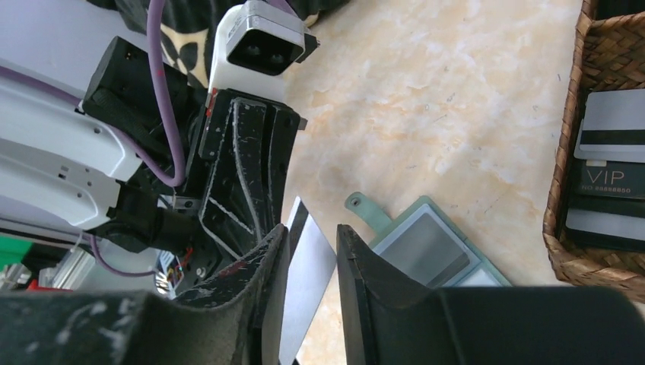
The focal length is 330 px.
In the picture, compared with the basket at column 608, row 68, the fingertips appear lower.
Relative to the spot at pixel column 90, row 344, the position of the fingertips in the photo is higher.
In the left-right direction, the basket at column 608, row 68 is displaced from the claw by 8.1 inches right.
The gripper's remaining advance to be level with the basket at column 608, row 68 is 5.1 inches.
